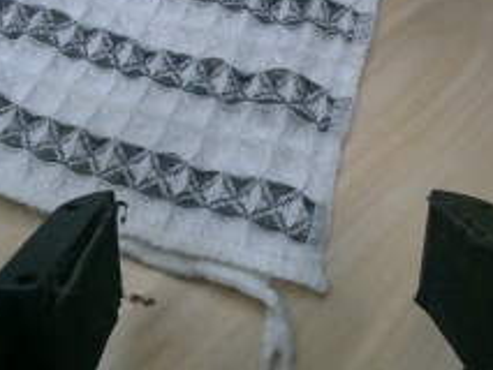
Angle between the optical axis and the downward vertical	27°
